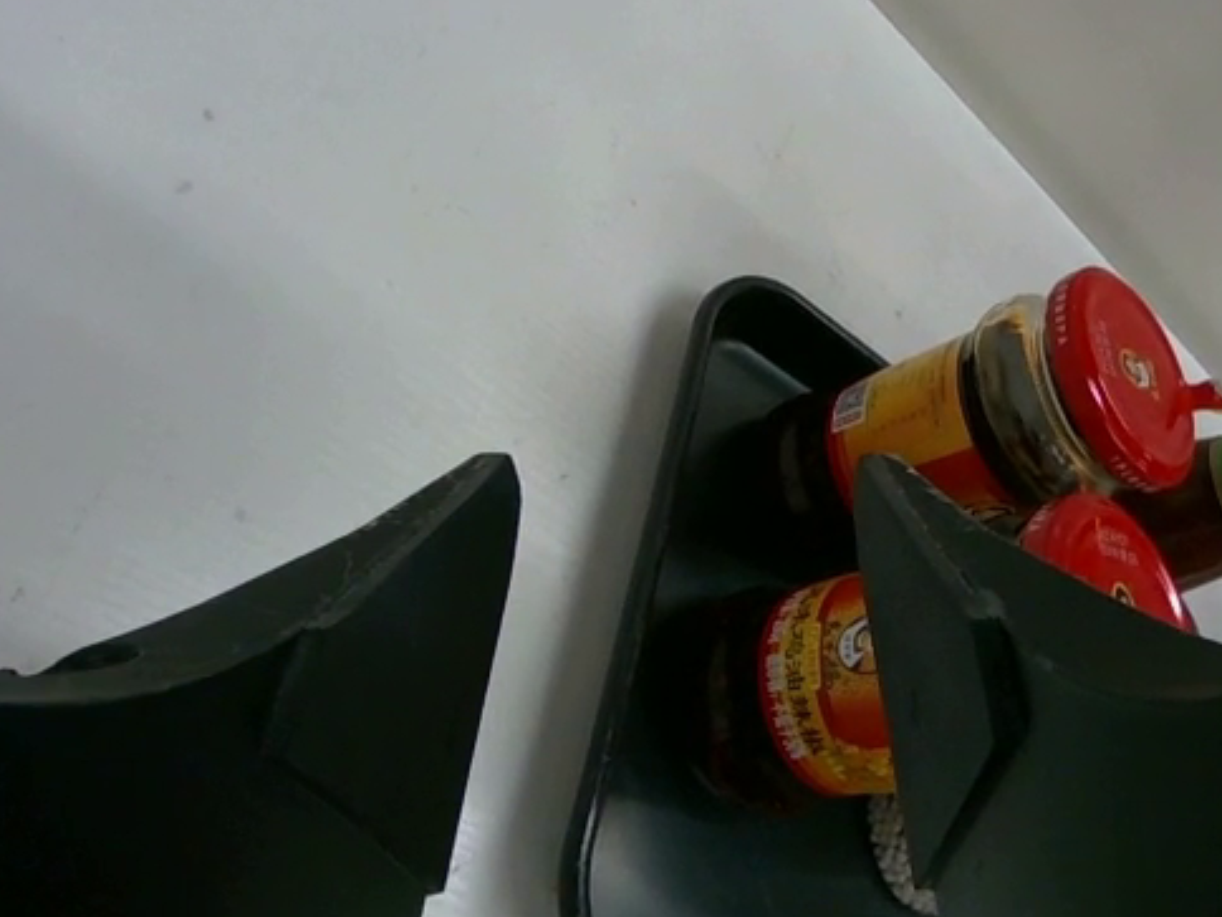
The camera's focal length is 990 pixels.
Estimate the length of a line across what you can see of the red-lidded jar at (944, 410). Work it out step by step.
Real size ≈ 13.0 cm
Edges: (774, 442), (1181, 368)
Size in pixels = √((1181 − 774)² + (442 − 368)²) = 414 px
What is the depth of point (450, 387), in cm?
28.5
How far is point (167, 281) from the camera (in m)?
0.241
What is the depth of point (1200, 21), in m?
0.552
